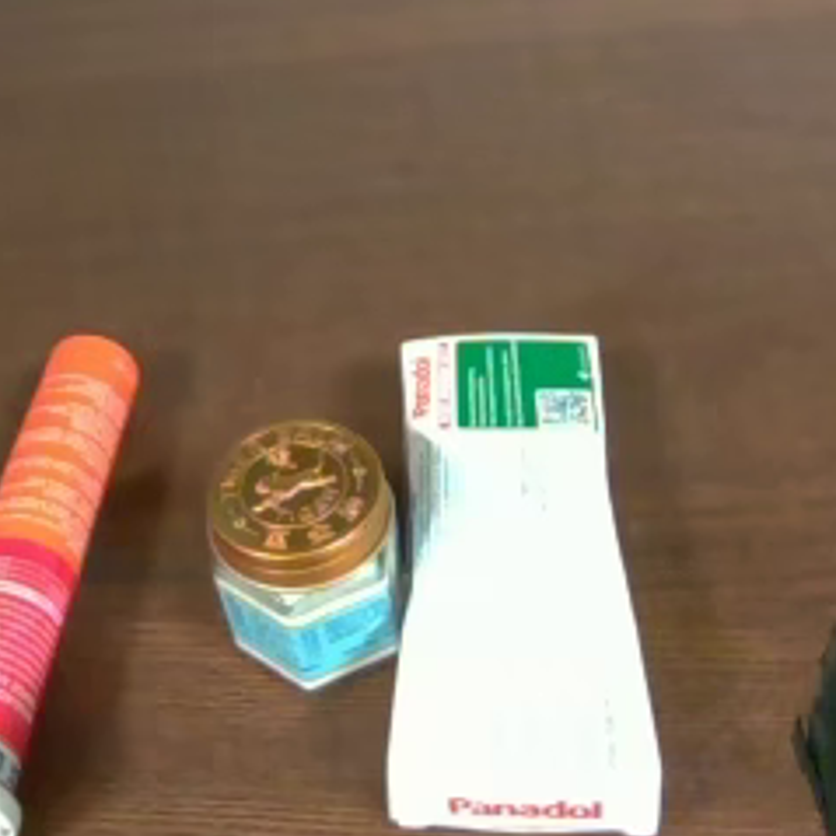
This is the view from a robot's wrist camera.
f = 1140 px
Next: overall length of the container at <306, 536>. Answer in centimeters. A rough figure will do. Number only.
6

